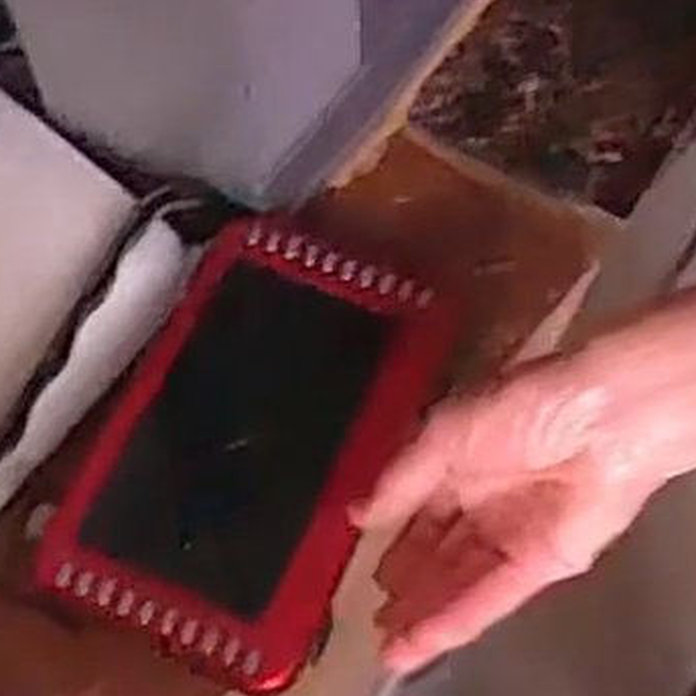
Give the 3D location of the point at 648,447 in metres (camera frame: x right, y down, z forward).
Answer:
(0.108, 0.036, 0.495)

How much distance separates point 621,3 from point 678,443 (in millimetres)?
364

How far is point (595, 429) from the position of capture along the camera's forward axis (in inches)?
19.45

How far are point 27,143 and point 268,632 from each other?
0.280m

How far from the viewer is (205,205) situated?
2.171ft

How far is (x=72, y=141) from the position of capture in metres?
0.684

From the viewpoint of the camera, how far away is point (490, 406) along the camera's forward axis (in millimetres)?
507

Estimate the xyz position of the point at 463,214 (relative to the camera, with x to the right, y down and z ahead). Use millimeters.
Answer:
(59, -69, 701)

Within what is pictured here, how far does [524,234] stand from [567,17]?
0.472ft

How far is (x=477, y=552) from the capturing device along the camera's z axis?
53.4cm

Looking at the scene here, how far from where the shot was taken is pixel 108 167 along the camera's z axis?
0.686 m

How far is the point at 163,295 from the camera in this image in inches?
25.25

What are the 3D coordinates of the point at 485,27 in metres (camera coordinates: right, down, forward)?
(0.077, -0.179, 0.755)

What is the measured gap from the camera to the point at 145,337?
2.086ft

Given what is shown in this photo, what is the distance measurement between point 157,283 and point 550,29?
0.280 m

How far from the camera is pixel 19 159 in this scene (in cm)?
66.6
